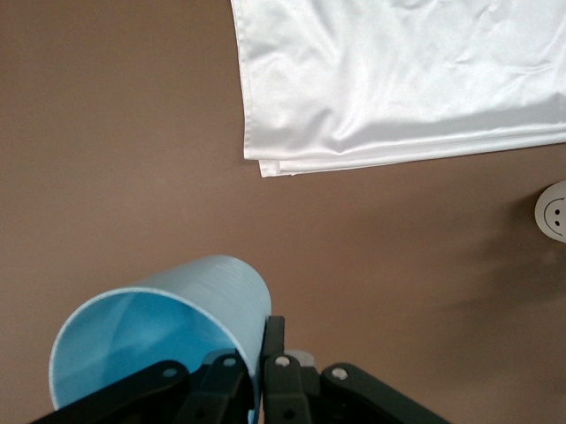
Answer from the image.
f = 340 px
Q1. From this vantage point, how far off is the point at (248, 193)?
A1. 53.1 centimetres

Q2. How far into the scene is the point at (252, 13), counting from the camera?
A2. 48.9 centimetres

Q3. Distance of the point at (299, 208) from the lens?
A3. 52.6 centimetres

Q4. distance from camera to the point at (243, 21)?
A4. 49.2 centimetres

